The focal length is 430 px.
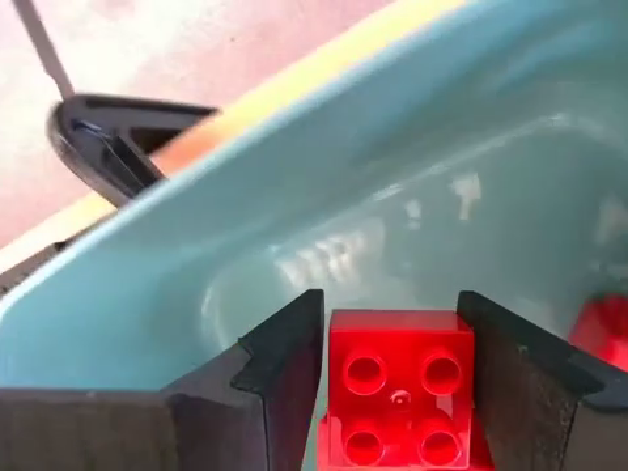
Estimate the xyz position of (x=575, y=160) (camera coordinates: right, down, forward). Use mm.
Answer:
(87, -25, 134)

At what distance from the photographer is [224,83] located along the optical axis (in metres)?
1.010

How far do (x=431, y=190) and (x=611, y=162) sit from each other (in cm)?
5.9

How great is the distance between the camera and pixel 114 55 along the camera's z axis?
3.699 ft

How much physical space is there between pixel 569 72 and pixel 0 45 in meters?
1.572

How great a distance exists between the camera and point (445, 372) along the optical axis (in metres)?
0.086

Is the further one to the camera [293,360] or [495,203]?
[495,203]

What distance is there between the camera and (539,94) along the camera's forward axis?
0.132 m

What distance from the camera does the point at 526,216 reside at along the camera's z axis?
14.1 centimetres

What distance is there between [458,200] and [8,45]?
5.008 feet

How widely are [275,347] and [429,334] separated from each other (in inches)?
1.29

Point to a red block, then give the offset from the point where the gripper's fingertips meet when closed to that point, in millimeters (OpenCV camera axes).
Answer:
(399, 387), offset (-2, 12, -21)

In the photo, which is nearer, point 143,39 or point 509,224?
point 509,224

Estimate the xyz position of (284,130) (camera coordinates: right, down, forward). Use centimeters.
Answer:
(-0.6, -2.3, 9.3)

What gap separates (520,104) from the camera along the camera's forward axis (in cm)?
13.4

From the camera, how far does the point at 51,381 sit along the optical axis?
5.65 inches

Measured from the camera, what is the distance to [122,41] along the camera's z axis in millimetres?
1110

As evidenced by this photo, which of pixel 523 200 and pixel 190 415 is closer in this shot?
pixel 190 415
